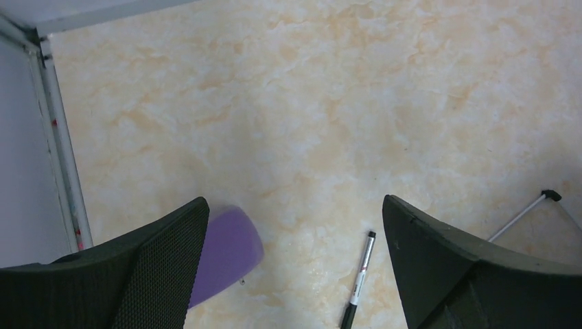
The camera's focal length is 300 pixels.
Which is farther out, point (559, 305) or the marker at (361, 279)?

The marker at (361, 279)

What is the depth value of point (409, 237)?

Roughly 0.113 metres

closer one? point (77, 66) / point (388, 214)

Point (388, 214)

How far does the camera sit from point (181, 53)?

Roughly 0.433 metres

